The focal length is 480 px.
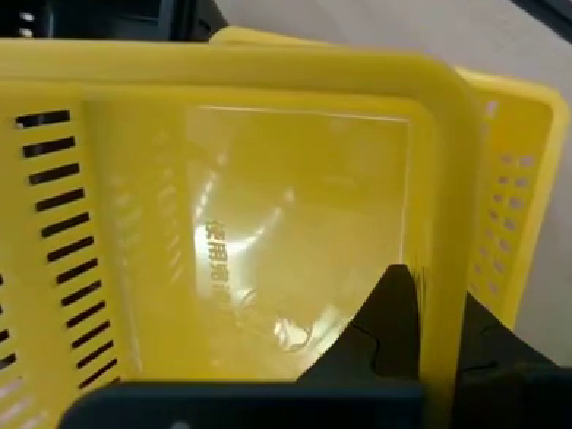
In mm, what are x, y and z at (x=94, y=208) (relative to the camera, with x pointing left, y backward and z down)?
(56, -151, -2)

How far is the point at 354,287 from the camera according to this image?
15.5 centimetres

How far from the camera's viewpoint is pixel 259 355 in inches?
6.61

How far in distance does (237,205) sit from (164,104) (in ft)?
0.12

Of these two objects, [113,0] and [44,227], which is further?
[113,0]

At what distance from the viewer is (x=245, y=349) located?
6.63 inches

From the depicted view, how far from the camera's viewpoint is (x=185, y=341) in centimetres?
17.1

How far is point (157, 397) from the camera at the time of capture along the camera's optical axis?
36 mm

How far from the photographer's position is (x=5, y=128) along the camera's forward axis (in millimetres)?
126

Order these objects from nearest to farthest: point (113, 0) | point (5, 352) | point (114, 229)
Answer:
point (5, 352), point (114, 229), point (113, 0)

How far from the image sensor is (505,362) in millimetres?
60

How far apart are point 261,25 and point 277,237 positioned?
0.11 metres

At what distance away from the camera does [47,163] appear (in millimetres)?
137

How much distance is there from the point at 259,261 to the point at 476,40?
0.12 metres

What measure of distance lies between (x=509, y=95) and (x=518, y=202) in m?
0.03

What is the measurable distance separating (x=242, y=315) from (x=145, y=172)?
0.185ft

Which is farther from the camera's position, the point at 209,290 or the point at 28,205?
the point at 209,290

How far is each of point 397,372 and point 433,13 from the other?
17.3 centimetres

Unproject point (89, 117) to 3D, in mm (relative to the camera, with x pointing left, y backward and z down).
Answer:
(55, -143, -28)

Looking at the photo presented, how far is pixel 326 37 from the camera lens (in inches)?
7.96

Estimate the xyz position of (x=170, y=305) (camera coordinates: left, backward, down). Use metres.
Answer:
(0.038, -0.168, 0.031)

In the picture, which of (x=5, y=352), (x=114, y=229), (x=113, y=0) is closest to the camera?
(x=5, y=352)

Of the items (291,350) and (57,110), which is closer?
(57,110)
